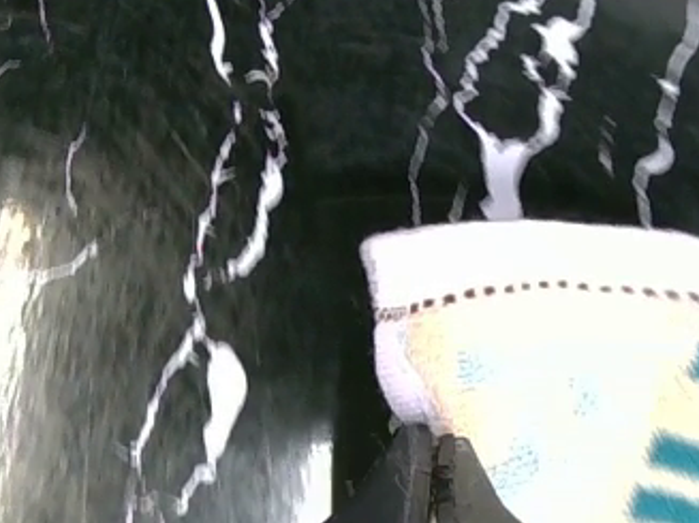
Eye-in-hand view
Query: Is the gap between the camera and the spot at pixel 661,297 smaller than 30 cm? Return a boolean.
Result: true
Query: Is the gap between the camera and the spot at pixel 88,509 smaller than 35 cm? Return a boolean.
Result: true
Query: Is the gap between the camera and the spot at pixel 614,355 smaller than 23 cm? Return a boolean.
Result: true
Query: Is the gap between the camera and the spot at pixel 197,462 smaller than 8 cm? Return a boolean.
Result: false
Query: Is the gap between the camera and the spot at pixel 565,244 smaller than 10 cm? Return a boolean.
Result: false
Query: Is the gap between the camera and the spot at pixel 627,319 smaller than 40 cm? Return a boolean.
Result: true
